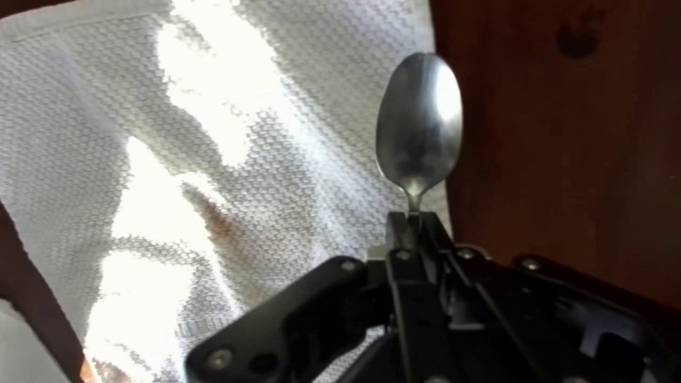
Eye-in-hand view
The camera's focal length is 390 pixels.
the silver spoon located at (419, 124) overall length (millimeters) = 63
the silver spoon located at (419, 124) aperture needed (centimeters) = 3.2
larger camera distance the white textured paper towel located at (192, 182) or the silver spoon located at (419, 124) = white textured paper towel
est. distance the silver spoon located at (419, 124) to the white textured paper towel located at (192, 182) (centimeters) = 15.3
